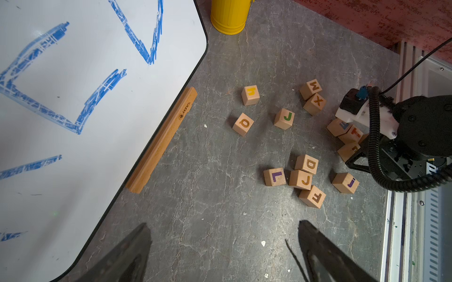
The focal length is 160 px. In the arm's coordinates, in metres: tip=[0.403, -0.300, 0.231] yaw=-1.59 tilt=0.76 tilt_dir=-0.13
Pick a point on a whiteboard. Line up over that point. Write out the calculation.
Whiteboard: at (99, 63)
Spot straight below the gripper: (211, 202)
Offset right in the image: about -0.131 m
Offset up in the image: about 0.147 m
Image right, in the arm's axes = (cos(yaw), sin(yaw)) = (cos(-1.59), sin(-1.59)) = (-0.019, -1.000)
Image up, in the arm's axes = (-sin(yaw), cos(yaw)) = (1.000, -0.019)
Move = offset right * image right + offset up * image up = -0.131 * (-0.019, -1.000) + 0.147 * (1.000, -0.019) = (0.149, 0.128) m
New position = tip + move = (0.403, -0.300) + (0.149, 0.128) = (0.552, -0.172) m
Distance to move = sqrt(0.149^2 + 0.128^2) = 0.196 m
Lined up before the move (within 0.02 m)? 0.196 >= 0.02, so no
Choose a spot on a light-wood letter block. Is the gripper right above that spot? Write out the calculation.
Light-wood letter block: at (242, 125)
Spot straight below the gripper: (211, 202)
Offset right in the image: about 0.057 m
Offset up in the image: about 0.137 m
Image right, in the arm's axes = (cos(yaw), sin(yaw)) = (cos(-1.59), sin(-1.59)) = (-0.019, -1.000)
Image up, in the arm's axes = (-sin(yaw), cos(yaw)) = (1.000, -0.019)
Move = offset right * image right + offset up * image up = 0.057 * (-0.019, -1.000) + 0.137 * (1.000, -0.019) = (0.136, -0.060) m
New position = tip + move = (0.403, -0.300) + (0.136, -0.060) = (0.539, -0.360) m
Distance to move = sqrt(0.136^2 + (-0.060)^2) = 0.149 m
Lined up (within 0.02 m)? 0.149 >= 0.02, so no
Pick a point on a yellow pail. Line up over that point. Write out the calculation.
Yellow pail: at (229, 11)
Spot straight below the gripper: (211, 202)
Offset right in the image: about 0.030 m
Offset up in the image: about 0.380 m
Image right, in the arm's axes = (cos(yaw), sin(yaw)) = (cos(-1.59), sin(-1.59)) = (-0.019, -1.000)
Image up, in the arm's axes = (-sin(yaw), cos(yaw)) = (1.000, -0.019)
Move = offset right * image right + offset up * image up = 0.030 * (-0.019, -1.000) + 0.380 * (1.000, -0.019) = (0.379, -0.037) m
New position = tip + move = (0.403, -0.300) + (0.379, -0.037) = (0.782, -0.337) m
Distance to move = sqrt(0.379^2 + (-0.037)^2) = 0.381 m
Lined up before the move (within 0.02 m)? 0.381 >= 0.02, so no
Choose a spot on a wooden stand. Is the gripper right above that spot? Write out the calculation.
Wooden stand: at (140, 176)
Spot straight below the gripper: (211, 202)
Offset right in the image: about -0.112 m
Offset up in the image: about 0.040 m
Image right, in the arm's axes = (cos(yaw), sin(yaw)) = (cos(-1.59), sin(-1.59)) = (-0.019, -1.000)
Image up, in the arm's axes = (-sin(yaw), cos(yaw)) = (1.000, -0.019)
Move = offset right * image right + offset up * image up = -0.112 * (-0.019, -1.000) + 0.040 * (1.000, -0.019) = (0.042, 0.111) m
New position = tip + move = (0.403, -0.300) + (0.042, 0.111) = (0.445, -0.189) m
Distance to move = sqrt(0.042^2 + 0.111^2) = 0.119 m
Lined up (within 0.02 m)? 0.119 >= 0.02, so no
